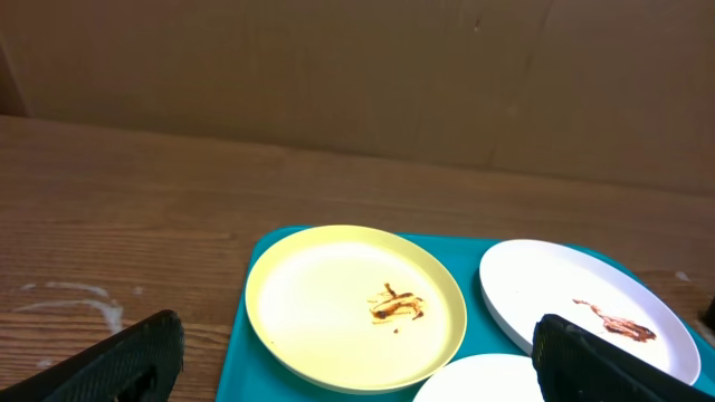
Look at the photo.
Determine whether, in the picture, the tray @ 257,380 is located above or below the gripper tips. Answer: below
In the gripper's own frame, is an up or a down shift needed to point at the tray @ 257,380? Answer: down
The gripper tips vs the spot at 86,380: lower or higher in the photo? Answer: higher
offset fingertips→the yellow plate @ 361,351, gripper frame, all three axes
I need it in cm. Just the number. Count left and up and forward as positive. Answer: [-0.2, -15.2, 12.8]
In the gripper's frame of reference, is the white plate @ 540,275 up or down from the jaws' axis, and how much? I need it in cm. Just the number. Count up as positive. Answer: -17.1
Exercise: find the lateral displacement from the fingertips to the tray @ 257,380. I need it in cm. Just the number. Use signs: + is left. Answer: 6.9
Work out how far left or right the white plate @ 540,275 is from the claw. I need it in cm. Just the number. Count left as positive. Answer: -19.6
